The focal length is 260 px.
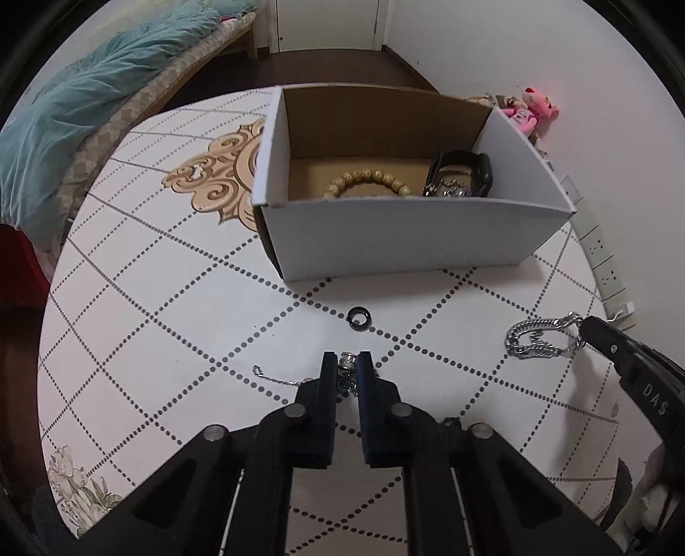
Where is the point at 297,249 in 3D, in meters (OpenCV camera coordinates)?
(-0.023, -0.020, 0.126)

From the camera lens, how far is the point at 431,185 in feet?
0.588

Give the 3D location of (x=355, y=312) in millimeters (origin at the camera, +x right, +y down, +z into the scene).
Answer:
(6, 12, 151)

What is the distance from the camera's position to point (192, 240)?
0.547 ft

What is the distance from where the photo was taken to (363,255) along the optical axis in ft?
0.457

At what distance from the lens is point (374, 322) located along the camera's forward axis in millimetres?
152

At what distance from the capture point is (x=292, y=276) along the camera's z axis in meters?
0.152

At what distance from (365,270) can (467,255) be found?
0.216 feet

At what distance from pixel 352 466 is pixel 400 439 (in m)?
0.075

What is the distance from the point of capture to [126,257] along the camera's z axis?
0.158 m

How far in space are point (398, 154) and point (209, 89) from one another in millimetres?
1718

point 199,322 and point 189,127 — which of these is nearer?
point 199,322

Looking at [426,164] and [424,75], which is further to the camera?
[424,75]

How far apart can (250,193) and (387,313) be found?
0.138m

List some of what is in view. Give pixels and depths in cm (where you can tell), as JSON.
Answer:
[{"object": "white cardboard box", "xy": [407, 230], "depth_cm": 12.0}, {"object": "charm", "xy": [348, 361]}, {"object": "black bracelet", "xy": [466, 166]}, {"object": "black ring", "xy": [359, 318]}, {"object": "wooden bead bracelet", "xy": [368, 179]}]

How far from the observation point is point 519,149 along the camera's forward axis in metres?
0.144

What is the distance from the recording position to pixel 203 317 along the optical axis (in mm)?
145

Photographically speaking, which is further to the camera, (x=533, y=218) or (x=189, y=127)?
(x=189, y=127)
